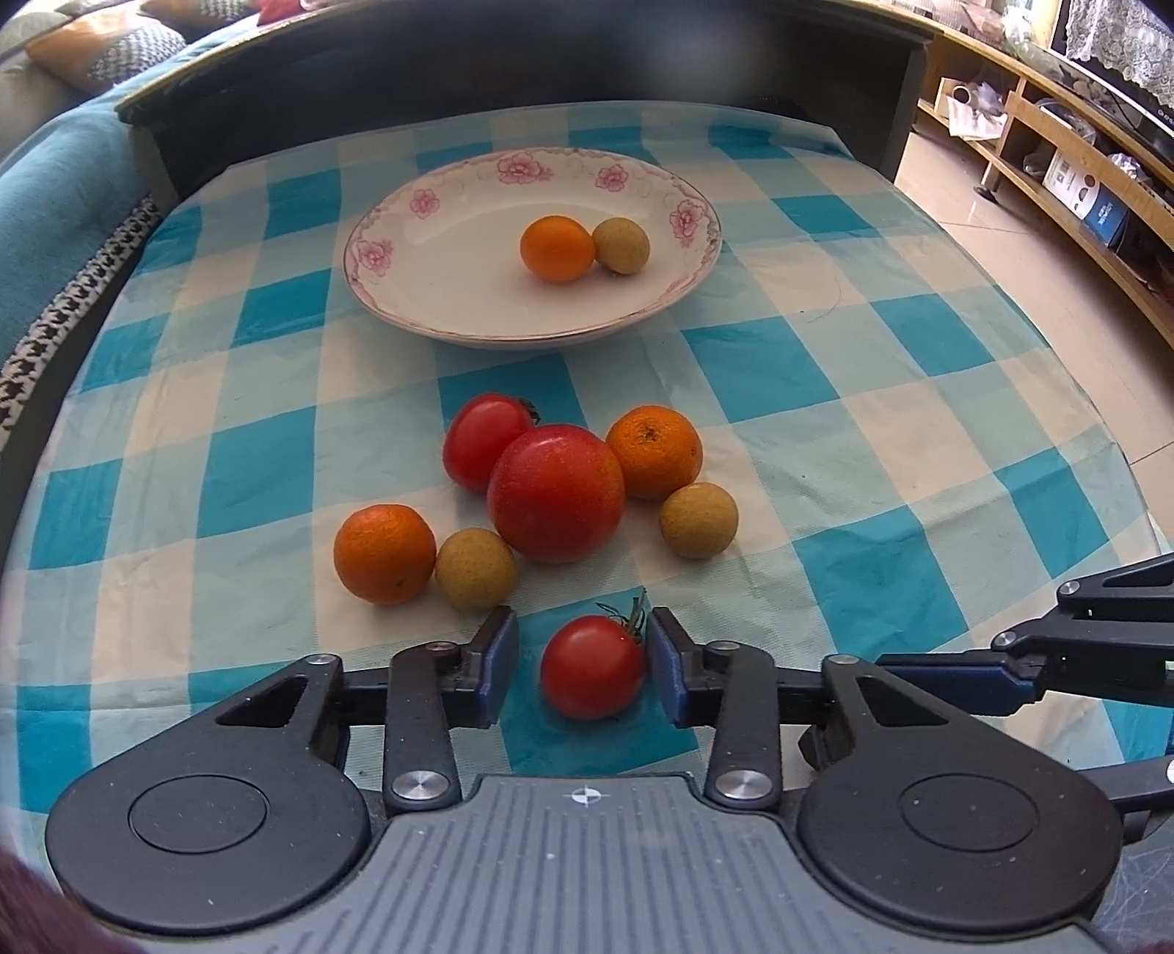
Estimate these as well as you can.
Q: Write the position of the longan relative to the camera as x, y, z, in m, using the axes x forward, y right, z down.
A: (0.237, 0.016, -0.118)
